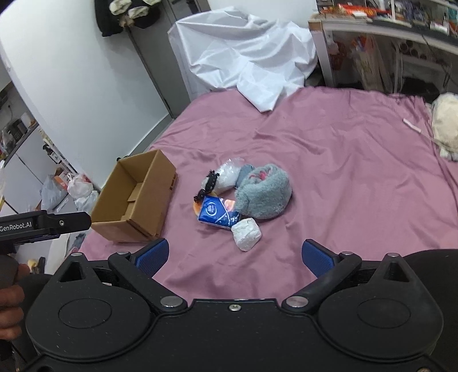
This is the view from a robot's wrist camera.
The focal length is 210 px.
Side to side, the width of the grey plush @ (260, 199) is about 8.4 centimeters.
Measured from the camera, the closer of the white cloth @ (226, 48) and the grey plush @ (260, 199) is the grey plush.
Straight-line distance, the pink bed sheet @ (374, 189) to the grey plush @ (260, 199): 21.3 centimeters.
